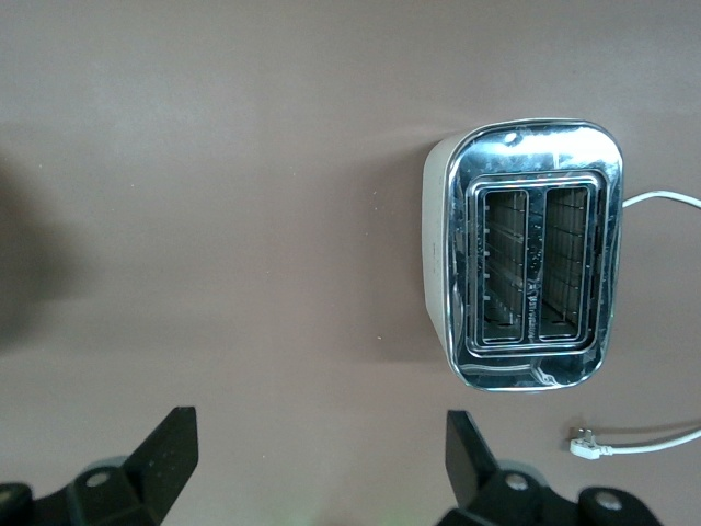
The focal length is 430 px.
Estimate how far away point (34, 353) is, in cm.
58.9
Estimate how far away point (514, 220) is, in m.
0.39
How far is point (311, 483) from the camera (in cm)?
63.6
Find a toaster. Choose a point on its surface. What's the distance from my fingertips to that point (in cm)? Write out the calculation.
Where the fingertips would meet: at (325, 419), depth ≈ 16.4 cm
Toaster: at (526, 252), depth ≈ 37.6 cm
Forward = object depth − fingertip depth = 37.6 − 16.4 = 21.2 cm
Right of the fingertips ≈ 16.5 cm
Down from the fingertips ≈ -7.1 cm
Distance = √(forward² + right² + down²) = √(21.2² + 16.5² + (-7.1)²) = 27.8 cm
